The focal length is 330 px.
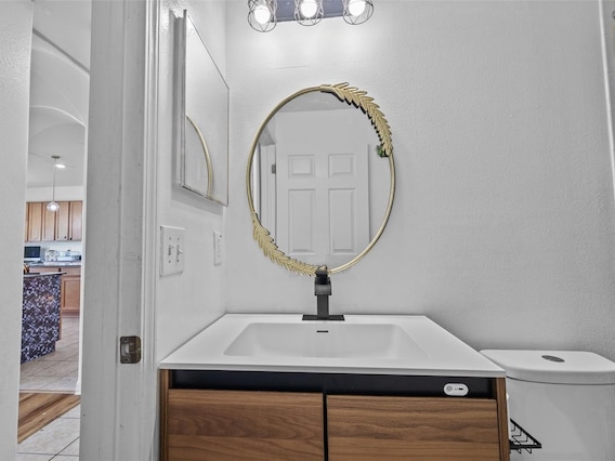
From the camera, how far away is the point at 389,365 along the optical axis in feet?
2.61

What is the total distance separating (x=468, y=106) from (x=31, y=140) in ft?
13.2

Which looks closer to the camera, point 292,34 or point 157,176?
point 157,176

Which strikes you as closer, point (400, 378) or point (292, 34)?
point (400, 378)

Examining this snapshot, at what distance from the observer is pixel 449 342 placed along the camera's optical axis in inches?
39.2

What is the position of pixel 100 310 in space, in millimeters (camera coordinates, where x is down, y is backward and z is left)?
(183, -752, 477)

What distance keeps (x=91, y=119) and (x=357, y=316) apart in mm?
1113

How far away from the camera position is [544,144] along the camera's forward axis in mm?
1391

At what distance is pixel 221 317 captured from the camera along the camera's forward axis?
4.44 feet

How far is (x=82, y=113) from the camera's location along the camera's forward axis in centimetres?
218

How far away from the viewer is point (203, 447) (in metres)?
0.77

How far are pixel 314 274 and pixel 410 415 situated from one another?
718 mm

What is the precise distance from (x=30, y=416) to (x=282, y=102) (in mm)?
2353

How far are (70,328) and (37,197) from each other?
311 cm

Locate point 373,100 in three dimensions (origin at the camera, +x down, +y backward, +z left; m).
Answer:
(-0.56, -1.45, -0.28)

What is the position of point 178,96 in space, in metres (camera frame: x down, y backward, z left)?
(-0.38, -0.95, 0.37)

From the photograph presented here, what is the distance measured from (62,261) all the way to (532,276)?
7325mm

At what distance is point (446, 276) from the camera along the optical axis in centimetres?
139

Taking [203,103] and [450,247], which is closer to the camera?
[203,103]

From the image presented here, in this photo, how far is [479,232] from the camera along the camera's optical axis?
54.8 inches

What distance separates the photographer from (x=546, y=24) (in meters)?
1.43

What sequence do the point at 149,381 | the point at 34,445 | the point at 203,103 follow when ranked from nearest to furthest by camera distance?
1. the point at 149,381
2. the point at 203,103
3. the point at 34,445

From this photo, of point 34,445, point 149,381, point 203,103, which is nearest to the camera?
point 149,381
